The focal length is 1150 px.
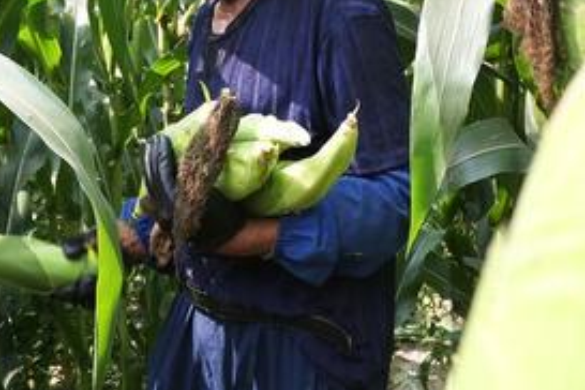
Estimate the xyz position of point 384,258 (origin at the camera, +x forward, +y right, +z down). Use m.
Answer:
(1.73, 0.14, 0.09)

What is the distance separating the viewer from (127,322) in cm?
286

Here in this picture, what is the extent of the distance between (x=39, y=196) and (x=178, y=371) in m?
0.92

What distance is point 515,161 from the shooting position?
169 centimetres

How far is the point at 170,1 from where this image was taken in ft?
9.87

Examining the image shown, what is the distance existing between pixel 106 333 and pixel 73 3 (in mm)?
1527

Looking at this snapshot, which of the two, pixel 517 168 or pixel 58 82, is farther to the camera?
pixel 58 82

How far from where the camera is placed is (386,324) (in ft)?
6.14

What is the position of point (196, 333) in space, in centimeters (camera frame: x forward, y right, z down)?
(189, -16, 23)

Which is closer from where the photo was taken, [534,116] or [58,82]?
[534,116]

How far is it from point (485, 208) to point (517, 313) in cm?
214

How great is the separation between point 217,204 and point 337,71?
0.28 metres

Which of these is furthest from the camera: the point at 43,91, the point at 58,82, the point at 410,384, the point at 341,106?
the point at 410,384

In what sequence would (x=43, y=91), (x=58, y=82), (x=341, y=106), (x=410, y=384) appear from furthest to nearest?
(x=410, y=384), (x=58, y=82), (x=341, y=106), (x=43, y=91)

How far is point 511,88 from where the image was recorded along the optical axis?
7.09 feet

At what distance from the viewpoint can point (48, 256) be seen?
5.50 ft

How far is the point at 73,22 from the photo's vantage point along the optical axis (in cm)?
227

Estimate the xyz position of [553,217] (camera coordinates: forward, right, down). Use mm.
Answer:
(307, 69, 6)

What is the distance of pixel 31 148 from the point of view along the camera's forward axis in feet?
6.75

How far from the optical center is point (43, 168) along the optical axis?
7.94ft

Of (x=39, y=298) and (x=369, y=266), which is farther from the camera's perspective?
(x=39, y=298)

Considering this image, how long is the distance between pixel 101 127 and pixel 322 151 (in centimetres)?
107

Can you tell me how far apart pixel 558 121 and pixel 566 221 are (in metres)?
0.03
